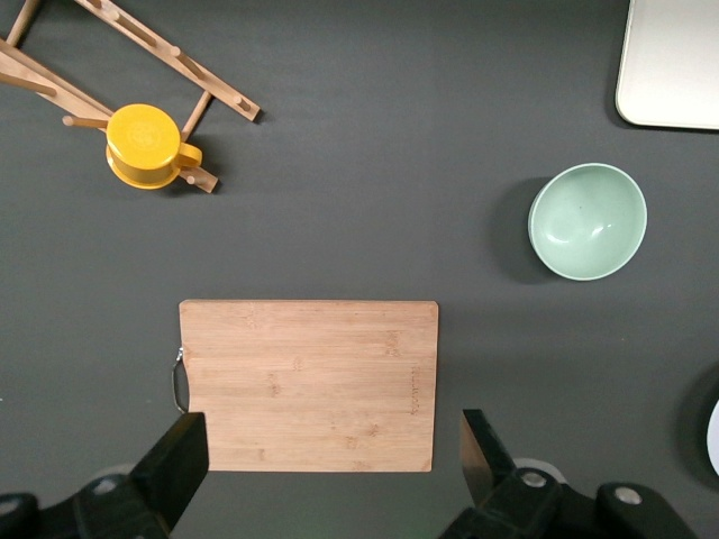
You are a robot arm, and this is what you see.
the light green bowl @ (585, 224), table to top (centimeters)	4.9
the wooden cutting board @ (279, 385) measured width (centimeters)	32.6
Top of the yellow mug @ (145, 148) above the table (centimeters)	11.6
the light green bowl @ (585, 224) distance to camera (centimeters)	54.3
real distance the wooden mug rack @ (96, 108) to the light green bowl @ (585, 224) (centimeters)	59.1
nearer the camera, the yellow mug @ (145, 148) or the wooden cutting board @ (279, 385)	yellow mug
